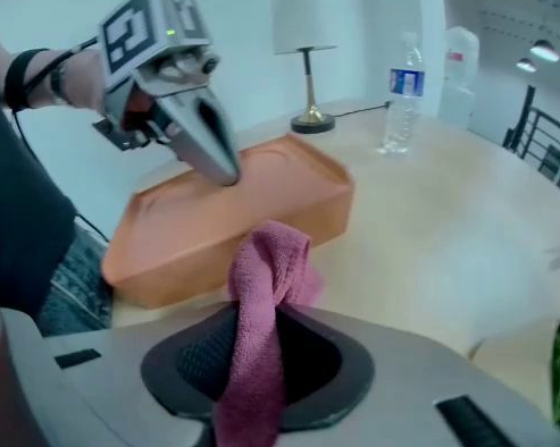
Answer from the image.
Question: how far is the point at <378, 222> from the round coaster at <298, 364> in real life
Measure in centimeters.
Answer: I don't see a round coaster.

